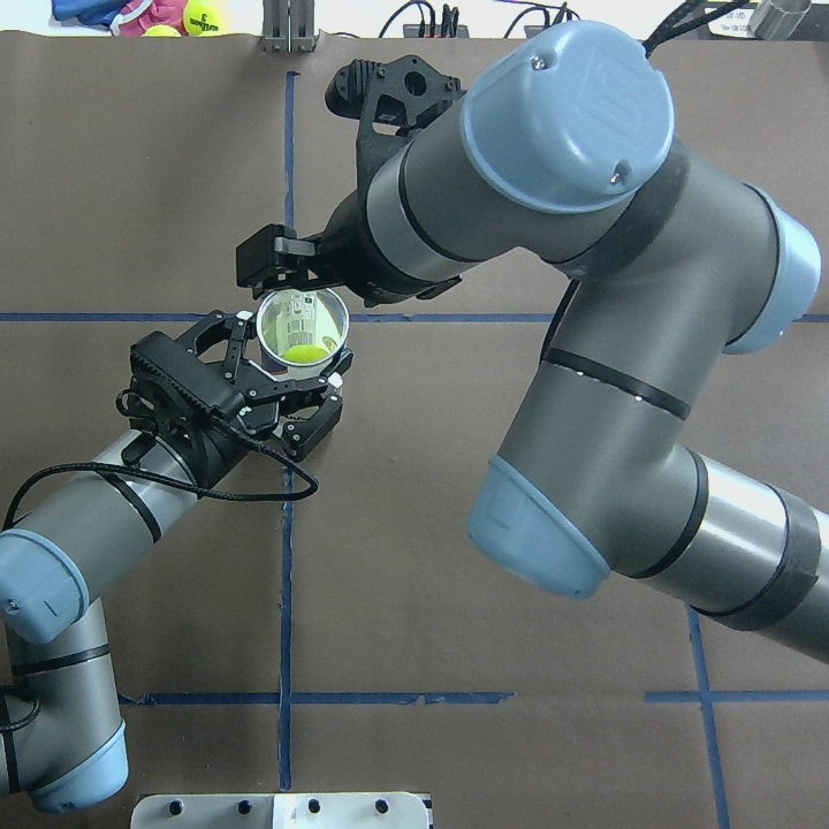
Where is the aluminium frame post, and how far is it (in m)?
(288, 28), 0.992 m
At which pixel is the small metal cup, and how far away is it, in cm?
(772, 18), 107.8 cm
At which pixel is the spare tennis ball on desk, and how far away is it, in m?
(199, 17), 1.122 m
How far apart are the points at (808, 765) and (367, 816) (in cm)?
40.9
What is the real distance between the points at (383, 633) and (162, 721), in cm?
22.3
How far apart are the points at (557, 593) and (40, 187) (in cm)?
73.4
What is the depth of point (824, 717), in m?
0.756
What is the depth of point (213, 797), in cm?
71.0
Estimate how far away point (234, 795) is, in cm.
71.5
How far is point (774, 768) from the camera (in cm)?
73.8
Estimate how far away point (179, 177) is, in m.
0.964
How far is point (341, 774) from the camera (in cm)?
73.4
